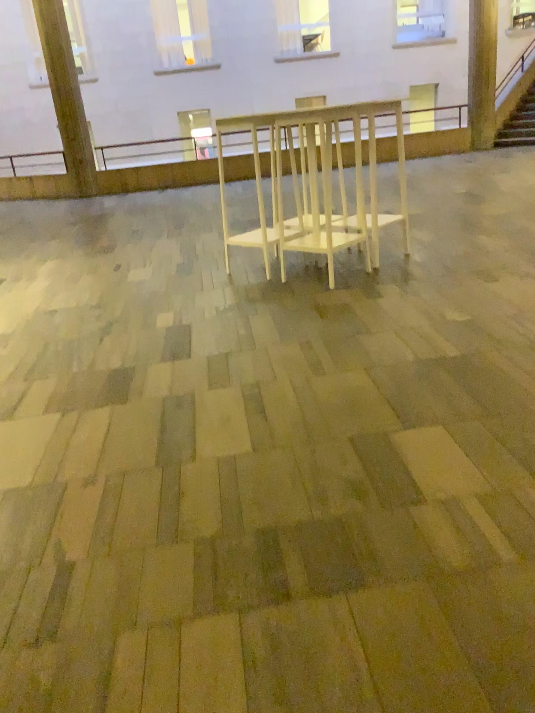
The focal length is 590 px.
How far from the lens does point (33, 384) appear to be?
10.1ft

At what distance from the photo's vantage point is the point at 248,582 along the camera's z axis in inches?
64.0

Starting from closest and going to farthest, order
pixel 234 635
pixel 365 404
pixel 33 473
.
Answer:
pixel 234 635
pixel 33 473
pixel 365 404

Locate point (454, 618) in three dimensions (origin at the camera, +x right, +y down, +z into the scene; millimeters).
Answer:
(458, 657, 1438)

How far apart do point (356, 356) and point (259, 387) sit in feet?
1.81

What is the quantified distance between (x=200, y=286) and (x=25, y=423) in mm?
2006

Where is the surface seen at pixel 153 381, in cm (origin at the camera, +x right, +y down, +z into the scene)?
(-56, 16, 295)

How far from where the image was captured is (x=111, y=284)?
4770 millimetres

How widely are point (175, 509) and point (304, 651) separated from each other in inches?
28.0

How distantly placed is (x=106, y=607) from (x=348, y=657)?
2.16 ft

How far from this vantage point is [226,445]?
7.56 ft

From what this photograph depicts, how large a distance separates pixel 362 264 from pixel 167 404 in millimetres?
2297

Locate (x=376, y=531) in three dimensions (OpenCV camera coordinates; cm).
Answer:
(33, 55, 176)

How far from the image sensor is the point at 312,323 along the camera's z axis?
11.4ft

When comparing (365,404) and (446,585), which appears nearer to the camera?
(446,585)

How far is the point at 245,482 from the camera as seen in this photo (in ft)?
6.77

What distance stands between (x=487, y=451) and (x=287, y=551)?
33.0 inches

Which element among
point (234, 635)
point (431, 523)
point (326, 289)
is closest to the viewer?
point (234, 635)

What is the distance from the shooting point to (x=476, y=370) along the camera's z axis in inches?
106

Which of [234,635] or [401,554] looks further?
[401,554]

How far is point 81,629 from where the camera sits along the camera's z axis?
59.9 inches

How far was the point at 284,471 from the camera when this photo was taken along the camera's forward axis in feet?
6.91

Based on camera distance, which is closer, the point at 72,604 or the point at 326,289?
the point at 72,604
